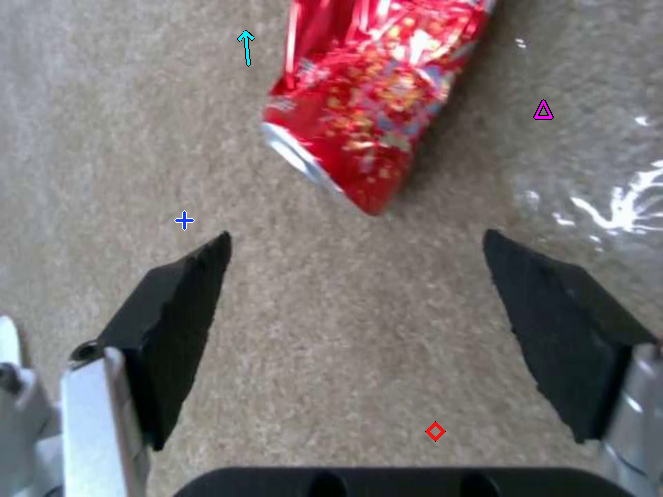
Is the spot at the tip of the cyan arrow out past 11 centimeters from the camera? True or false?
True
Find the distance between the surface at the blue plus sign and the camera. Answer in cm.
23.0
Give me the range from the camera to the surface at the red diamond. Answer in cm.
14.3
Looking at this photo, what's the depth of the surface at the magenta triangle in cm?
12.3
